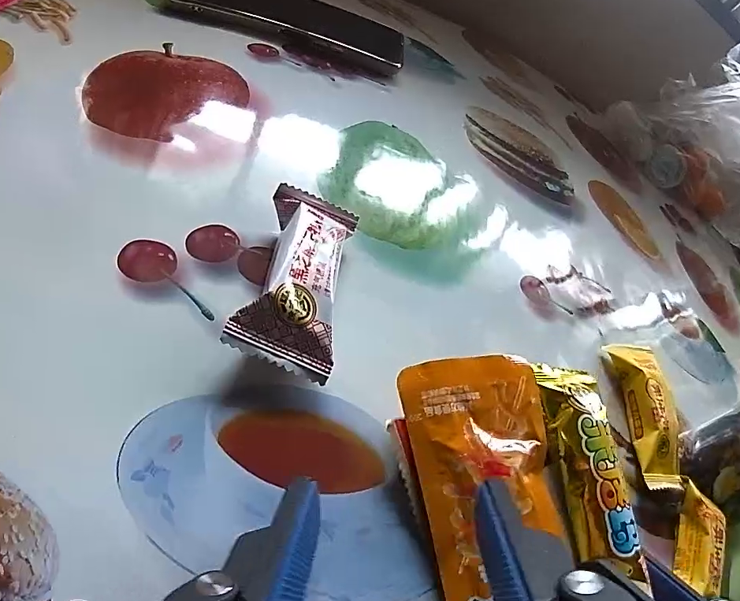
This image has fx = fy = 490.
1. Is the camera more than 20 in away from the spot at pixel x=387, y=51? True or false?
false
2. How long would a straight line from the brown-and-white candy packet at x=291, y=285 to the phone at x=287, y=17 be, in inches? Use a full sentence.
The distance separating the brown-and-white candy packet at x=291, y=285 and the phone at x=287, y=17 is roughly 8.9 in.
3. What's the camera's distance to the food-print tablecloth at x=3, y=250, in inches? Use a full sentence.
From the viewpoint of this photo, the food-print tablecloth at x=3, y=250 is 5.1 in away.
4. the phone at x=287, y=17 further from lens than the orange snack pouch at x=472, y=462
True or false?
true
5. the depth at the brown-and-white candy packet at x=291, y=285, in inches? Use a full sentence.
The brown-and-white candy packet at x=291, y=285 has a depth from the camera of 5.8 in.
